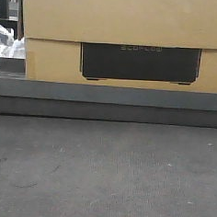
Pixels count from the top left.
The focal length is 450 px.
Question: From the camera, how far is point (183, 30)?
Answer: 90.4 centimetres

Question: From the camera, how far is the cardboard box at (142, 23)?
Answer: 90.4 centimetres

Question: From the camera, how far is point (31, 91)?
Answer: 93.7 centimetres

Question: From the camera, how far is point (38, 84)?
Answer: 92.5 centimetres

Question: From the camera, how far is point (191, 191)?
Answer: 71.2 centimetres

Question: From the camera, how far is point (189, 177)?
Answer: 75.3 centimetres

